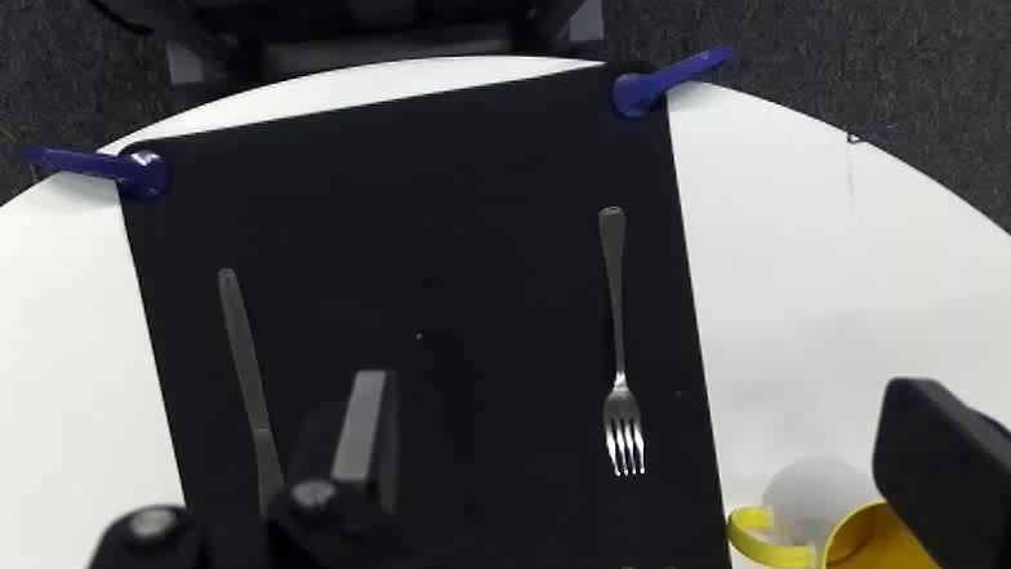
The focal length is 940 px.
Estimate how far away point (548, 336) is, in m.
0.621
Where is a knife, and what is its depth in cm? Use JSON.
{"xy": [236, 321], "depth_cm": 61.4}
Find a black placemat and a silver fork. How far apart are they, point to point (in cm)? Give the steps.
Black placemat: pixel (397, 212), depth ≈ 60.9 cm
Silver fork: pixel (620, 412), depth ≈ 62.8 cm
Offset across the image ≈ 19.7 cm
Depth offset = 62.8 - 60.9 = 1.9 cm
Straight-line distance = √(offset across the image² + depth offset²) = √(19.7² + 1.9²) = 19.8 cm
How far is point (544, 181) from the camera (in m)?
0.610
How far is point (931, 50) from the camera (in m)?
1.307
